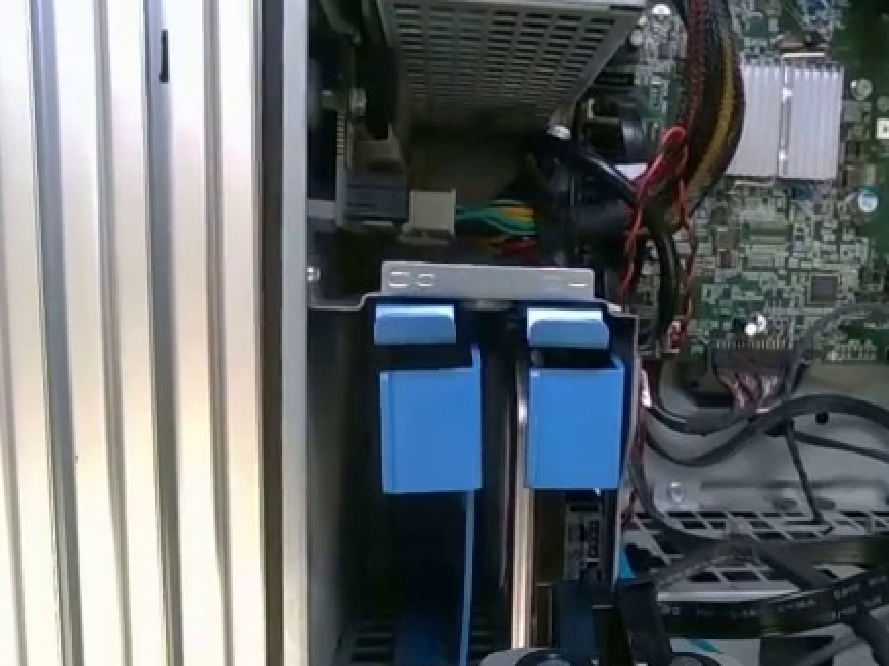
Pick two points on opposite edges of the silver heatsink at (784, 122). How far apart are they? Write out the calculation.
Physical span ≈ 4.3 cm
Edges: (783, 178), (787, 59)
Span in pixels = √((787 - 783)² + (178 - 59)²) = 119 px
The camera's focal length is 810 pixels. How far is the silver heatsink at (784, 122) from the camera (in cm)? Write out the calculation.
Depth = focal length · physical span / span in pixels = 810 · 4.3 / 119 = 29.3 cm
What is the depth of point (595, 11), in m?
0.158
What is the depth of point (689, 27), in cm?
23.5
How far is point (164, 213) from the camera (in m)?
0.304
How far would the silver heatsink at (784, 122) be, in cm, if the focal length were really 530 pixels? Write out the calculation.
Depth = focal length · physical span / span in pixels = 530 · 4.3 / 119 = 19.2 cm
